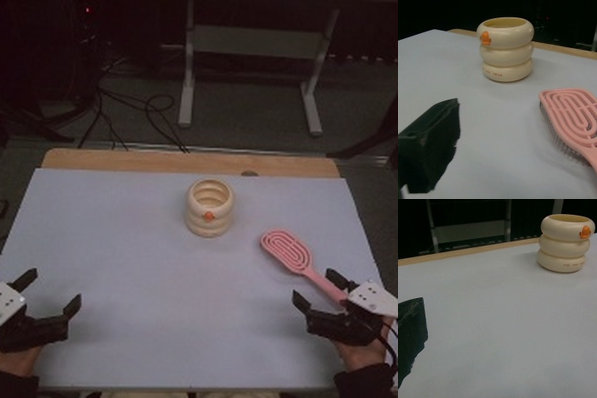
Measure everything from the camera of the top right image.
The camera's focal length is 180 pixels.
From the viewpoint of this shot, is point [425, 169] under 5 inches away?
Yes.
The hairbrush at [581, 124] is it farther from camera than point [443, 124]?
Yes.
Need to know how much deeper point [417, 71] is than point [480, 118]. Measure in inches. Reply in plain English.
I'd say 5.7 inches.
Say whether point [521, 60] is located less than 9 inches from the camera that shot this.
No.
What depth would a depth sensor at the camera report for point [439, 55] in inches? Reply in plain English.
It's about 18.7 inches away.
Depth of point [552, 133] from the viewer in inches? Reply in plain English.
About 8.9 inches from the camera.
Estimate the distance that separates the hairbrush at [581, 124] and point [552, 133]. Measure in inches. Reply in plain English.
About 1.6 inches, straight-line.
